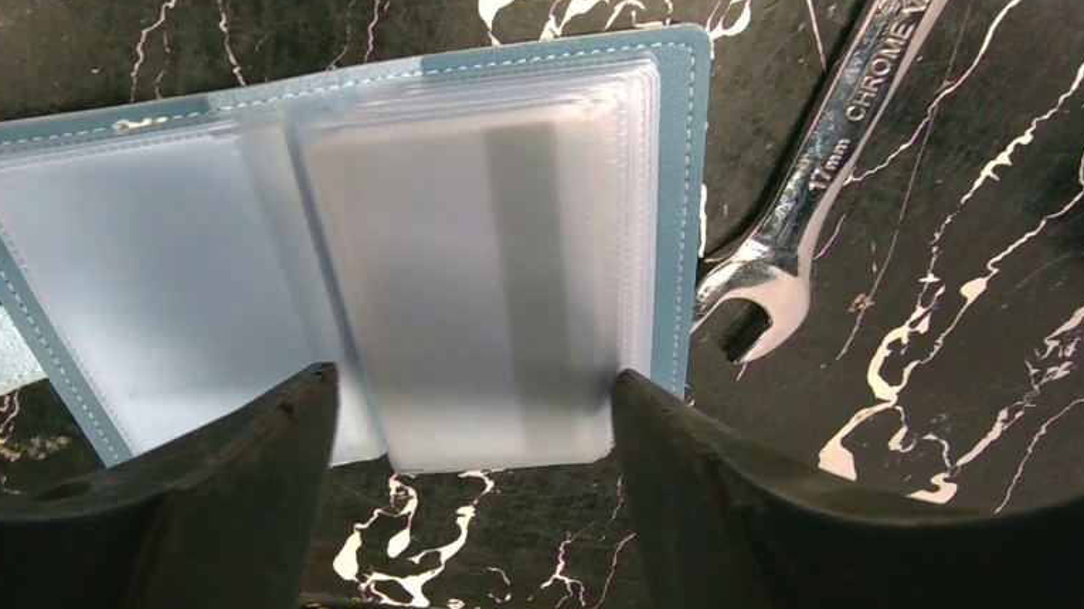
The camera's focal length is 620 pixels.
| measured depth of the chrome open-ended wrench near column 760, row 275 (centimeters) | 15.5 |
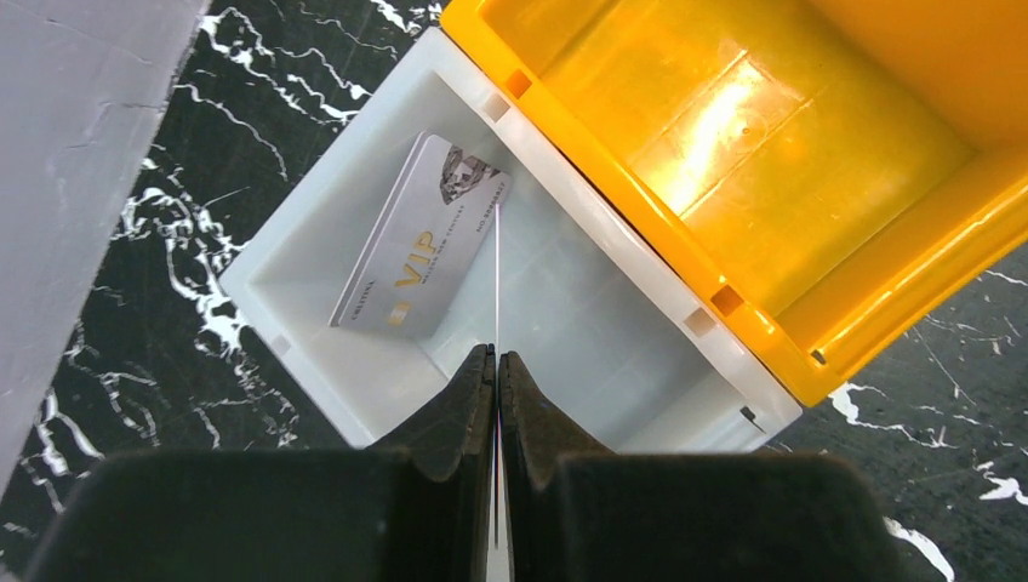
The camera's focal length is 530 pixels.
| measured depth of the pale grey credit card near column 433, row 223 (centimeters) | 21.7 |
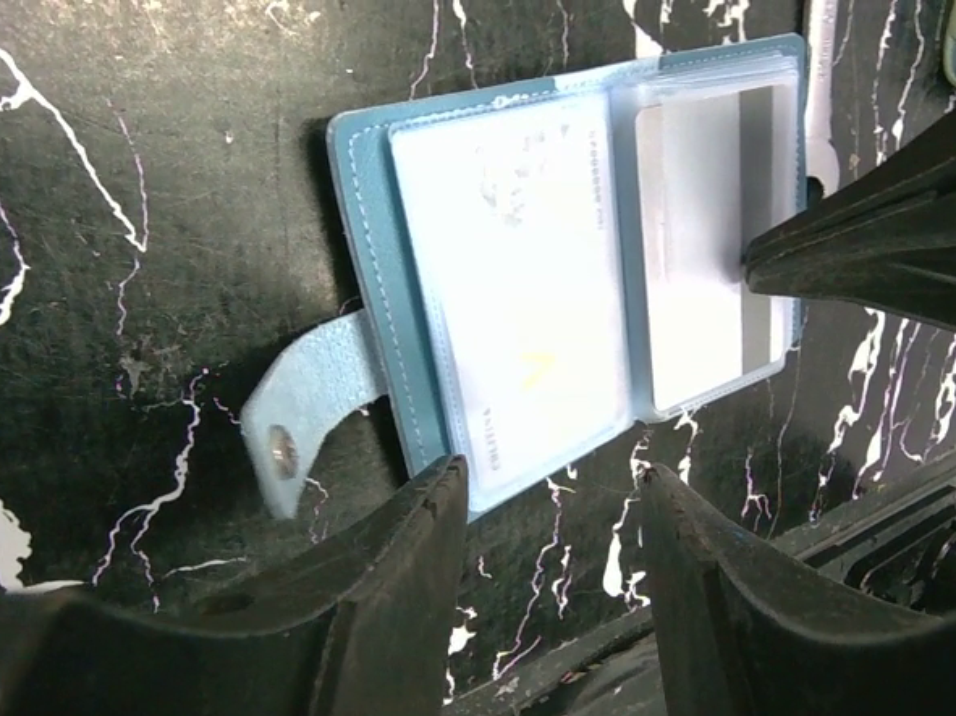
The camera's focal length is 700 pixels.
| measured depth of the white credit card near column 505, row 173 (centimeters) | 15.8 |
